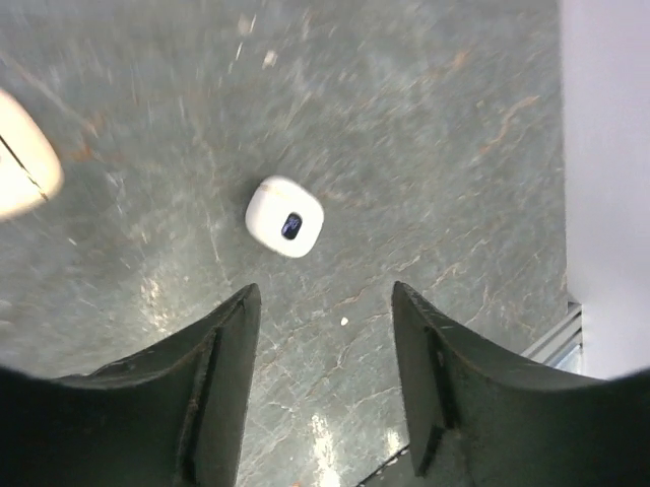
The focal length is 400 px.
What's the range from the camera to the white charging case @ x=285, y=216?
Options: 139 millimetres | 253 millimetres
=> 253 millimetres
From this vantage point, how far off is pixel x=191, y=146?
Options: 412 millimetres | 236 millimetres
=> 236 millimetres
in the picture how much farther away the table @ x=457, y=122 is than pixel x=14, y=207
Options: 834 millimetres | 128 millimetres | 240 millimetres | 447 millimetres
=> 240 millimetres
Of the two, pixel x=308, y=147 and pixel x=631, y=264, which is closest to the camera?
Options: pixel x=631, y=264 | pixel x=308, y=147
=> pixel x=308, y=147
